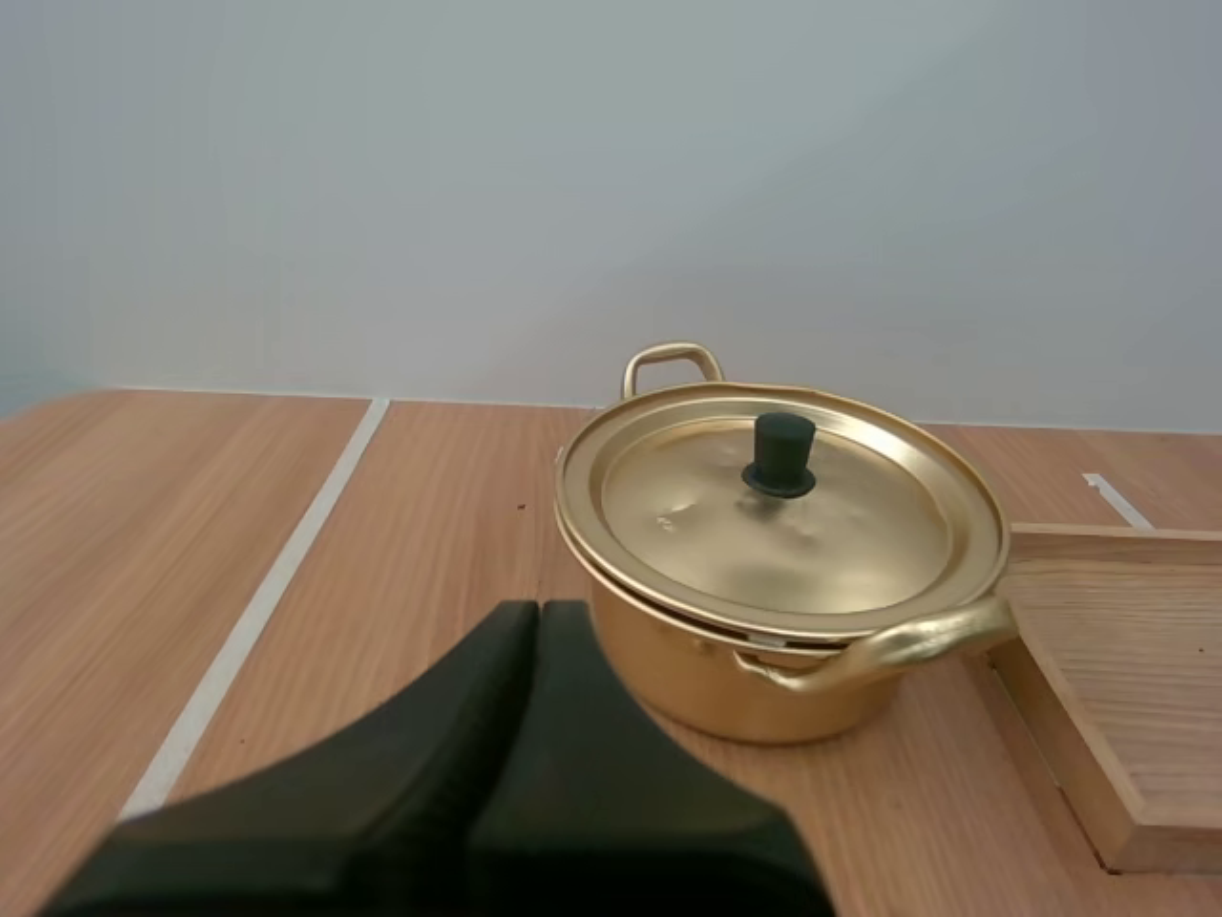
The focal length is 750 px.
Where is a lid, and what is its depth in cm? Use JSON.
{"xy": [697, 495], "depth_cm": 28.2}
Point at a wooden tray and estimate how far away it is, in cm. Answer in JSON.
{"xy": [1114, 669], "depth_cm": 30.5}
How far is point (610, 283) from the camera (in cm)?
45.8
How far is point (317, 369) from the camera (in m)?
0.489
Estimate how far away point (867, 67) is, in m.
0.392
